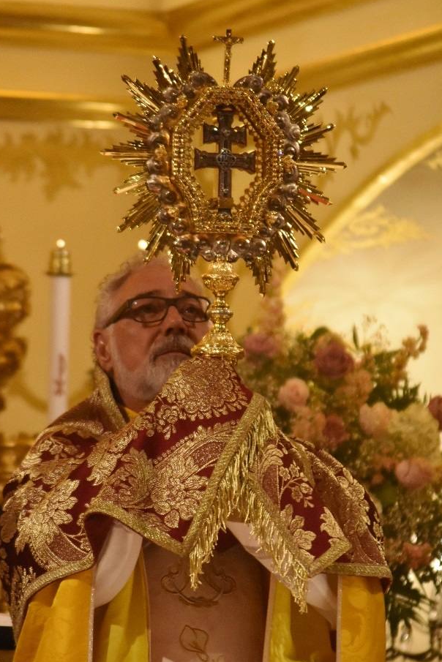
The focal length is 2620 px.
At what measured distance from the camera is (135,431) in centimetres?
467

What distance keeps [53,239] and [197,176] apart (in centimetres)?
53

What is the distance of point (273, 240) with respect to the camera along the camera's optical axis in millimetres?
4686

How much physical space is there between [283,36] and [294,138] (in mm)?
3651

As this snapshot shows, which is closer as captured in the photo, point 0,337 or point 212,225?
point 212,225

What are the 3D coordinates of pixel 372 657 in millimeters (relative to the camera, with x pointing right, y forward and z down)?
(274, 4719, 590)

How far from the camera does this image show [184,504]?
4.52m

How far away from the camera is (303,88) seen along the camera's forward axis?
8165mm

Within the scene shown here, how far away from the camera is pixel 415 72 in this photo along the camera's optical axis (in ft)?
24.9

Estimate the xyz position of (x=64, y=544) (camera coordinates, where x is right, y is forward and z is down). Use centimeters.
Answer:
(-29, 475, 39)

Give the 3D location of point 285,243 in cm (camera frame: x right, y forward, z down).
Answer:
(12, 472, -16)

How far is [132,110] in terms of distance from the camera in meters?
9.01

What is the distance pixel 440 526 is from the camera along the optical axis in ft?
20.0

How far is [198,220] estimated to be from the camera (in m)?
4.58

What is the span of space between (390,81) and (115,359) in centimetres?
232

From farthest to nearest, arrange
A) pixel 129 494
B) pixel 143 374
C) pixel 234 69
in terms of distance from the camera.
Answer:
pixel 234 69, pixel 143 374, pixel 129 494

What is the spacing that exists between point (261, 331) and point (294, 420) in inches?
16.9

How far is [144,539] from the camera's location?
493cm

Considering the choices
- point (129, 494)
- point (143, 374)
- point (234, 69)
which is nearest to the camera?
point (129, 494)

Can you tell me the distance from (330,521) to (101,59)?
4609mm

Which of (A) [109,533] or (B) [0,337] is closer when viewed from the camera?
(A) [109,533]

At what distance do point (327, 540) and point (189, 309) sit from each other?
1.18 meters

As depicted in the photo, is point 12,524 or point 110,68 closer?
point 12,524
